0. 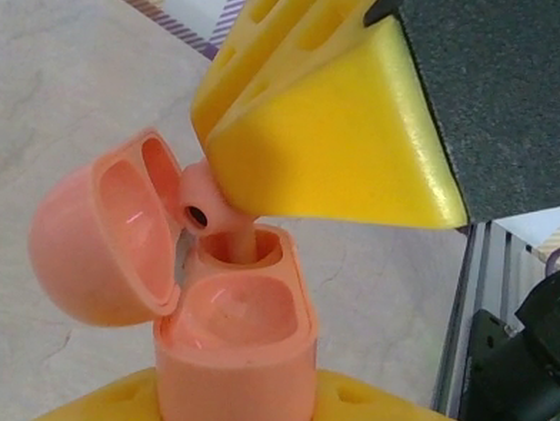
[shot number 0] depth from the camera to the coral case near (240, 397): 0.062 metres
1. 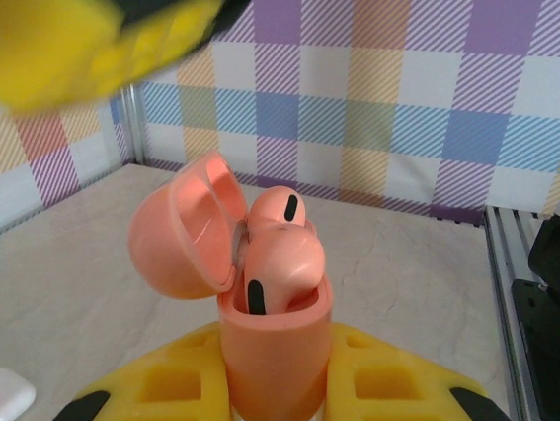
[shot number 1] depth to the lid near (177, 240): 0.057 metres
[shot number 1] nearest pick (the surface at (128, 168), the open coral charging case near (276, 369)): the open coral charging case near (276, 369)
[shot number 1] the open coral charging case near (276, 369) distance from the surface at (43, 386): 0.406 metres
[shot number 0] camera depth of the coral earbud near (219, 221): 0.095 metres
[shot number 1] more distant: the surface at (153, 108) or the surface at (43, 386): the surface at (153, 108)
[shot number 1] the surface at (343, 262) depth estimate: 0.546 metres
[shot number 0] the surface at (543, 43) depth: 0.074 metres
